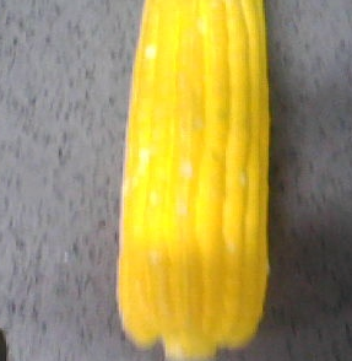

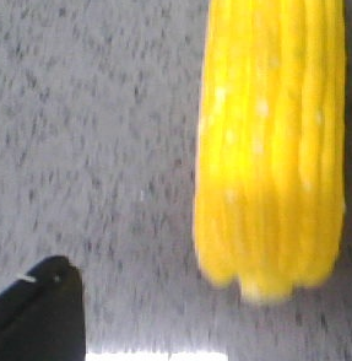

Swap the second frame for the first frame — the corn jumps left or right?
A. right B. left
B
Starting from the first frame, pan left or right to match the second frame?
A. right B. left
B
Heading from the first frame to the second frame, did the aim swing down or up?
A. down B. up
A
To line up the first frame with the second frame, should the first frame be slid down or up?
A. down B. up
B
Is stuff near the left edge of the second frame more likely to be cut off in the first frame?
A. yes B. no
A
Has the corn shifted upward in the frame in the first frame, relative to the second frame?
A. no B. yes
A
